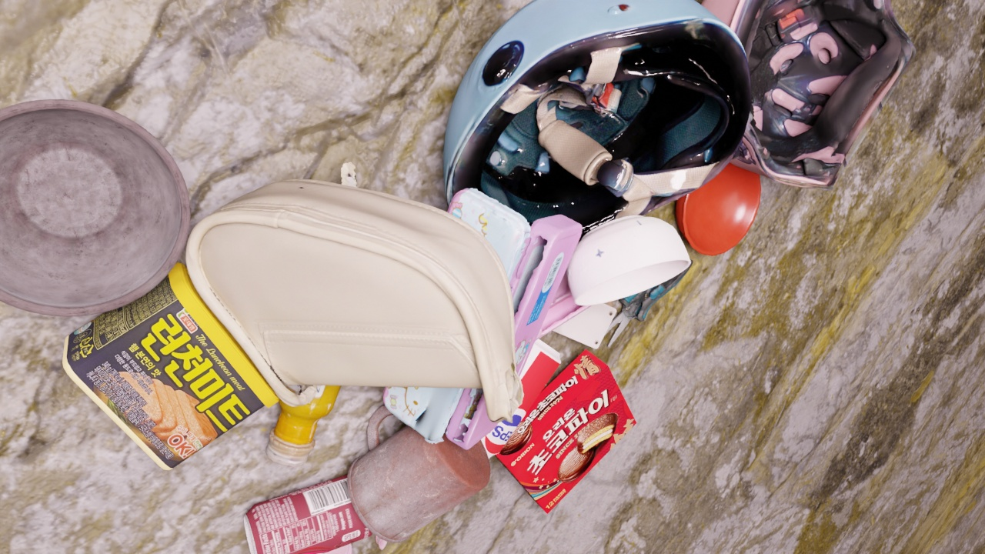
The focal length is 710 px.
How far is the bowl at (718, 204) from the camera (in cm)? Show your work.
Edges: (681, 233), (760, 178)
Actual size ≈ 11.2 cm
Size in the image = √((760 - 681)² + (233 - 178)²) = 96 px
Depth = focal length × actual size / size in the image = 710 × 11.2 / 96 = 82.8 cm
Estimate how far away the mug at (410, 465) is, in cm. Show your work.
Edges: (366, 433), (489, 481)
Actual size ≈ 12.5 cm
Size in the image = √((489 - 366)² + (481 - 433)²) = 132 px
Depth = focal length × actual size / size in the image = 710 × 12.5 / 132 = 67.2 cm
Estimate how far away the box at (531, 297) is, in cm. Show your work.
Edges: (517, 211), (436, 442)
Actual size ≈ 20.6 cm
Size in the image = √((517 - 436)² + (442 - 211)²) = 245 px
Depth = focal length × actual size / size in the image = 710 × 20.6 / 245 = 59.7 cm
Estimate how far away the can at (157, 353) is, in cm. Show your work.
Edges: (104, 312), (201, 449)
Actual size ≈ 13.2 cm
Size in the image = √((201 - 104)² + (449 - 312)²) = 168 px
Depth = focal length × actual size / size in the image = 710 × 13.2 / 168 = 55.8 cm
